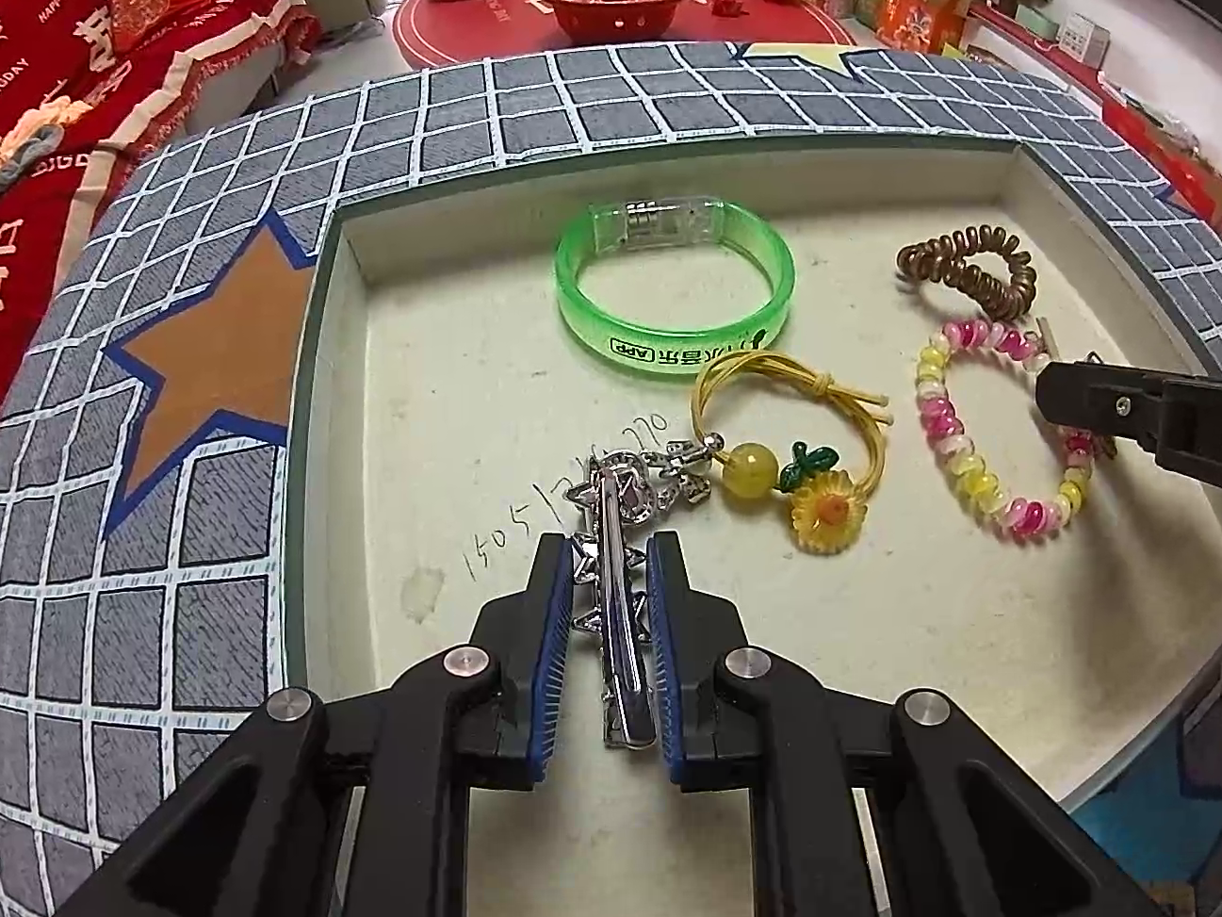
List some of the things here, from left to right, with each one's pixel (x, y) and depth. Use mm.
green plastic bracelet: [603, 229]; 190 mm
yellow flower hair tie: [828, 508]; 129 mm
brown spiral hair tie: [939, 260]; 172 mm
pink yellow bead bracelet: [1021, 517]; 124 mm

